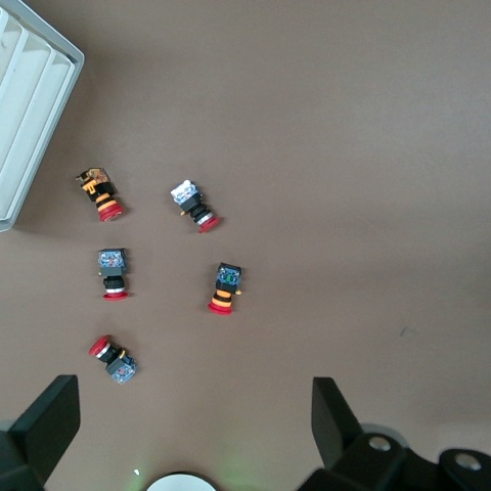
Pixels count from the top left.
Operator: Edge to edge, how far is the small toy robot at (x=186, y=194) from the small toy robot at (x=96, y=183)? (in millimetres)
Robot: 77 mm
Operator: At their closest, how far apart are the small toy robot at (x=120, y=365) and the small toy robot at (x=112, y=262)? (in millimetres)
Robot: 70 mm
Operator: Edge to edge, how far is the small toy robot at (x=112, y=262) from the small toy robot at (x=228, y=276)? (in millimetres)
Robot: 127 mm
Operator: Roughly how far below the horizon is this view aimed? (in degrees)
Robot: 79°
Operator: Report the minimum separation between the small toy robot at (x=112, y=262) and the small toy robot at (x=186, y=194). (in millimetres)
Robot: 109 mm
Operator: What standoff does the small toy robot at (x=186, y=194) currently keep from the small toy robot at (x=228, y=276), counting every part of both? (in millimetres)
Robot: 55 mm
